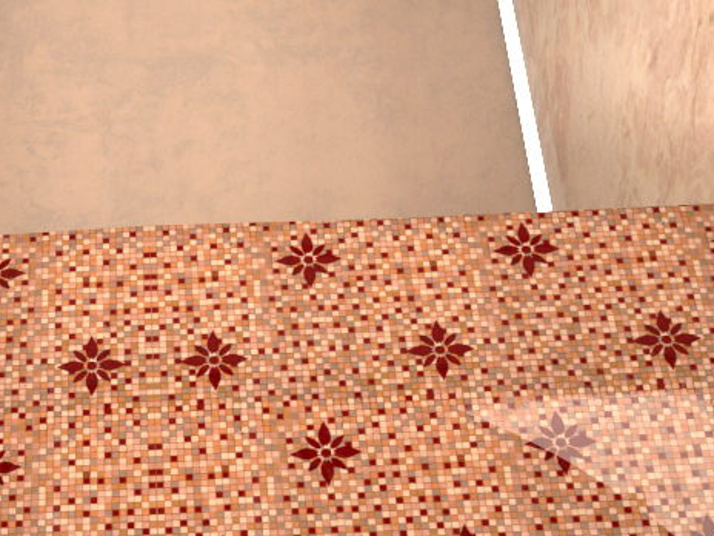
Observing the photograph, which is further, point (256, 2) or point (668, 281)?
point (256, 2)

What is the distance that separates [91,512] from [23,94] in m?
4.65

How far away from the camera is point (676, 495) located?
331 cm

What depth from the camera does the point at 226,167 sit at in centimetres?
724

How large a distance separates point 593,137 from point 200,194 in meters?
2.03

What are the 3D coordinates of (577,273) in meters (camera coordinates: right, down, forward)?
(0.56, 0.02, 3.60)

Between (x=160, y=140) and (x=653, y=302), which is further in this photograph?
(x=160, y=140)

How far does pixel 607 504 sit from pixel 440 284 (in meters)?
0.69

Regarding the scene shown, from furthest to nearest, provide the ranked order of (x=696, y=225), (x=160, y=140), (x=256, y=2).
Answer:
(x=256, y=2)
(x=160, y=140)
(x=696, y=225)

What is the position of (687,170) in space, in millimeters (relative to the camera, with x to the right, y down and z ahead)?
(1232, -366, 5327)

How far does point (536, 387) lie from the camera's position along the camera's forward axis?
342cm

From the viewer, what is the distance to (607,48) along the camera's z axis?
6.24 metres

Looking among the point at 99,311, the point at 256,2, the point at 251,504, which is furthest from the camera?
the point at 256,2

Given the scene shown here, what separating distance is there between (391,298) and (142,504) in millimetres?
837

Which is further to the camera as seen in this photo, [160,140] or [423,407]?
[160,140]

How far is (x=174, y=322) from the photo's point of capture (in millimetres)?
3427

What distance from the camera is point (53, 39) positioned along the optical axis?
24.9 ft

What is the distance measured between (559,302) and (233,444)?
0.92m

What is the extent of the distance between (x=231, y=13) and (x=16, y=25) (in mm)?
1234

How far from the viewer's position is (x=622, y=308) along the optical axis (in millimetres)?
3552

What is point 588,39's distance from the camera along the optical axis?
6.51 meters

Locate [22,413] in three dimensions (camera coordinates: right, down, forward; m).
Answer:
(-0.82, 0.36, 3.27)

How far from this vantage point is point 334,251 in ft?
11.7
